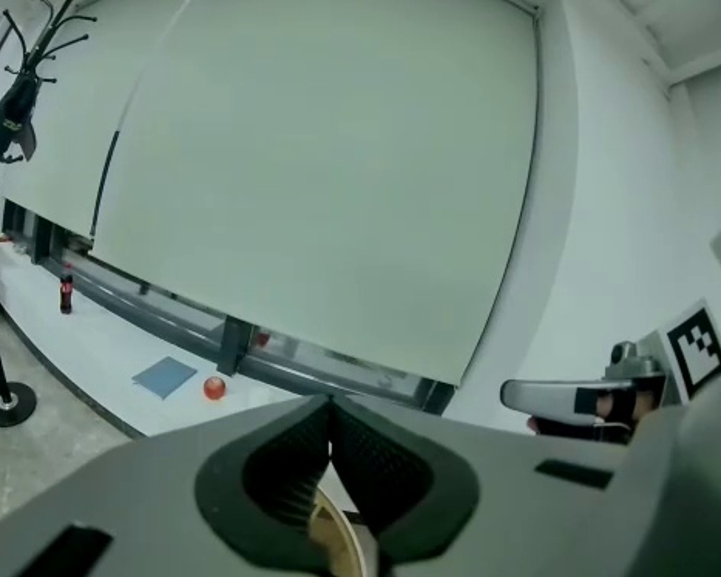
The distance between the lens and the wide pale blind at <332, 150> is 0.683 metres.
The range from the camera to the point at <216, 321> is 1.038 metres.
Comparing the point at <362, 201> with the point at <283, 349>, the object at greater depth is the point at <283, 349>.
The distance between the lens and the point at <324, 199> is 0.706 metres.
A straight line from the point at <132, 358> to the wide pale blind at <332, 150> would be 1.080 metres long.
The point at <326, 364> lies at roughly 1.148 metres from the camera.
